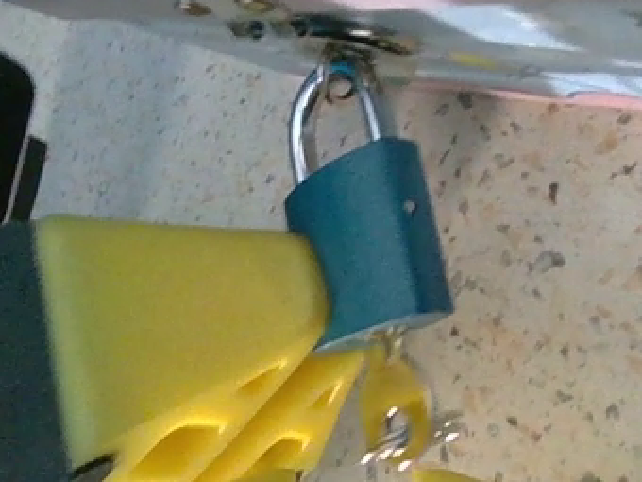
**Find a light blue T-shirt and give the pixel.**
I can't spot any light blue T-shirt.

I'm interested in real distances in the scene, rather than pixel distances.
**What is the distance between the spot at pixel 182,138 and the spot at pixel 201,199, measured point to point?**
Somewhere around 27 mm.

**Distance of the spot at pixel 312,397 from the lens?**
It's 113 mm away.

